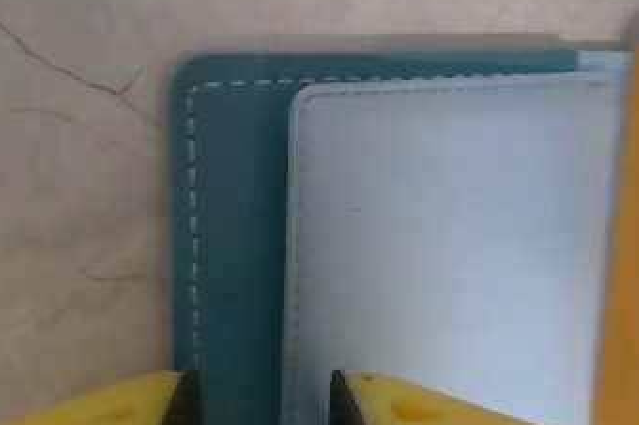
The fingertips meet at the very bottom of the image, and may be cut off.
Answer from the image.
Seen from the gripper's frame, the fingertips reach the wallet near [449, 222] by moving 2.6 centimeters to the right, 1.5 centimeters up and 2.0 centimeters forward.
